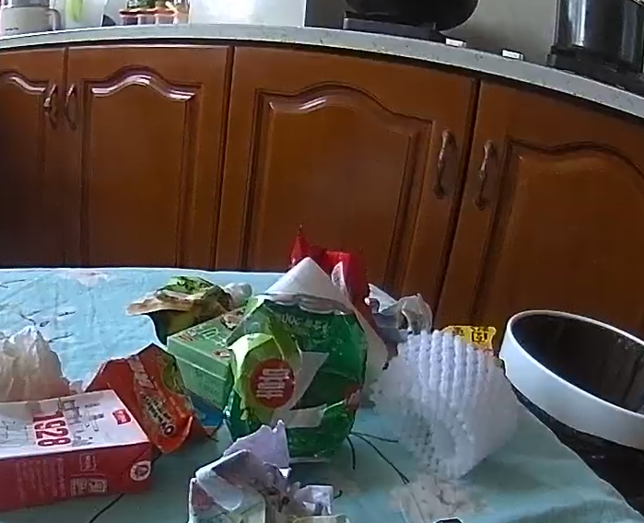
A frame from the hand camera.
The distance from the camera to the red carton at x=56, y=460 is 9 inches.
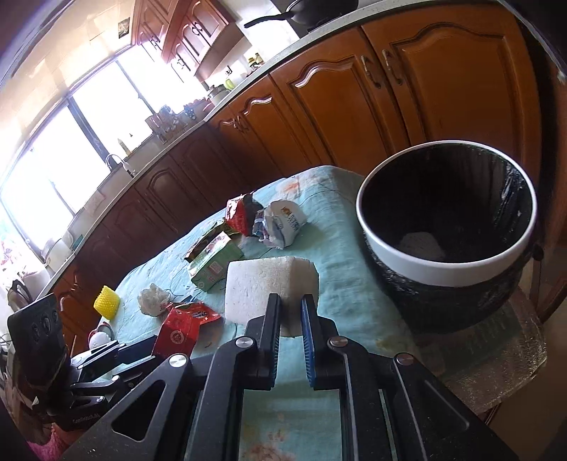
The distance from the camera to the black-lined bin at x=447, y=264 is 5 inches.
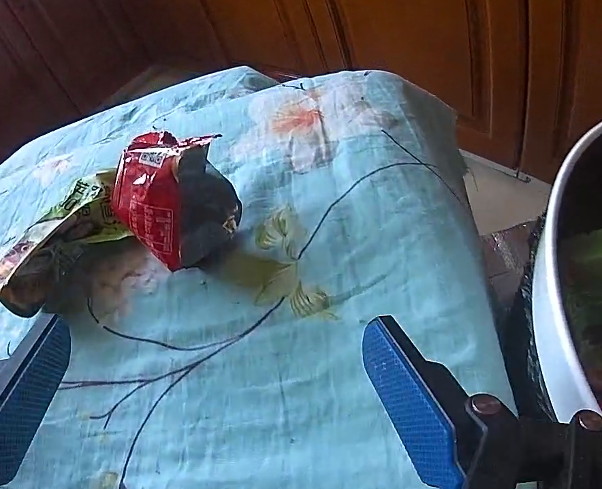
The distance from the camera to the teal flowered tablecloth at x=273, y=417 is 6 inches.
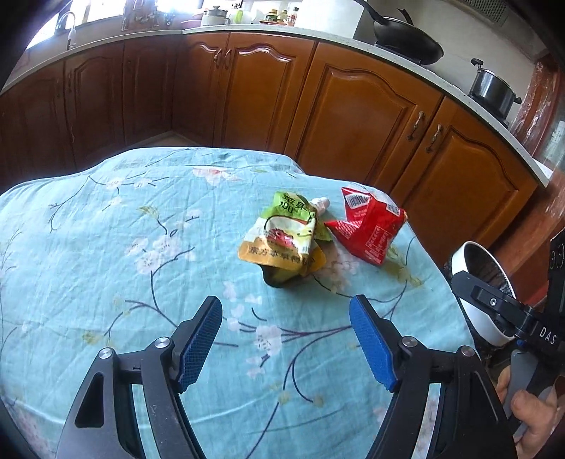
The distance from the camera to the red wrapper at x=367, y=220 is 8 inches.
